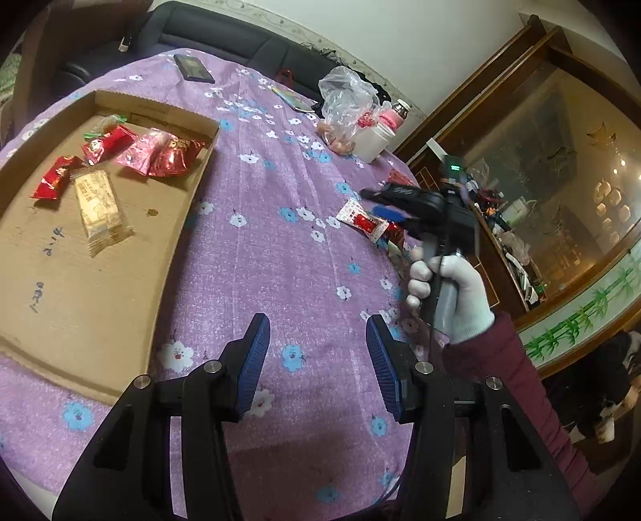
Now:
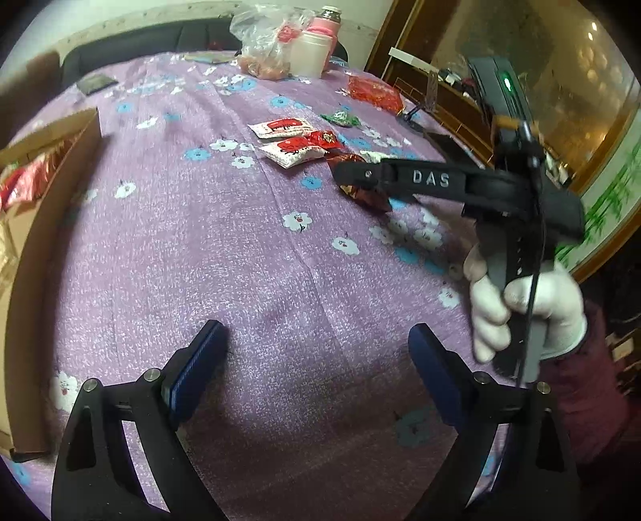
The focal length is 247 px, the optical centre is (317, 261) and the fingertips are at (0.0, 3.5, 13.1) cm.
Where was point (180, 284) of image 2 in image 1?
[280, 310]
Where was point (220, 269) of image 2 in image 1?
[302, 310]
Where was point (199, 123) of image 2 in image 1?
[289, 183]
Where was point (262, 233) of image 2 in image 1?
[326, 295]
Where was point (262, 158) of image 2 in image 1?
[329, 237]
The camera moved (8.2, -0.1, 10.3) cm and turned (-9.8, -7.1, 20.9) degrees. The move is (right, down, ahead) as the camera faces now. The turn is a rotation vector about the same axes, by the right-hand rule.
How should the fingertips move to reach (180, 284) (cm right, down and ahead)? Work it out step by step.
Same point in image 1: (280, 310)
Lens distortion: too large to triangulate
Depth by eye ~ 12.3 cm
Right of the camera ~ -7.7 cm
Down from the camera ~ 1.3 cm
Offset = (right, down, depth) - fingertips = (-7.7, 1.3, 12.3) - (0.0, 3.5, 13.1) = (-7.7, -2.2, -0.8) cm
Between the fingers? no
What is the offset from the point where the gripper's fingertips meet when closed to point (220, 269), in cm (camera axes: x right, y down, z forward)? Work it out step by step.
Same point in image 1: (302, 310)
Lens distortion: small
With the camera's turn undone = (302, 310) rotated by (9.8, 7.1, -20.9) degrees = (343, 265)
Parallax in x = 343 - 220 = 123 px
Pixels from centre = 343 - 317 = 26 px
Depth = (focal length * move right - pixels from centre * move ahead) / parallax = (247 * 8.2 - 26 * 10.3) / 123 = (2025.4 - 267.8) / 123 = 1757.6 / 123 = 14.3 cm
Right of the camera ~ -6.0 cm
Down from the camera ~ 0.5 cm
Offset = (right, down, depth) - fingertips = (-6.0, 0.5, 14.3) - (0.0, 3.5, 13.1) = (-6.0, -3.0, 1.2) cm
Between the fingers? no
